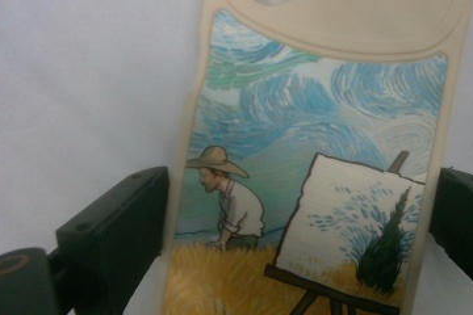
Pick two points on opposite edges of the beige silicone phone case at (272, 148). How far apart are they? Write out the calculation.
True size ≈ 7.1 cm
Opposite edges: (181, 133), (436, 177)
Size in pixels = √((436 - 181)² + (177 - 133)²) = 259 px
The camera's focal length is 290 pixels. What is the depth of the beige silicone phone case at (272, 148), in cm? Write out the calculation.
Depth = focal length × true size / size in pixels = 290 × 7.1 / 259 = 7.9 cm
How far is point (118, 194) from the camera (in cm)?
6.8
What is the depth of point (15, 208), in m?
0.104
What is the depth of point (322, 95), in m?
0.076
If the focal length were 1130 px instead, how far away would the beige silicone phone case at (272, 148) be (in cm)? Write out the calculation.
Depth = focal length × true size / size in pixels = 1130 × 7.1 / 259 = 31.0 cm
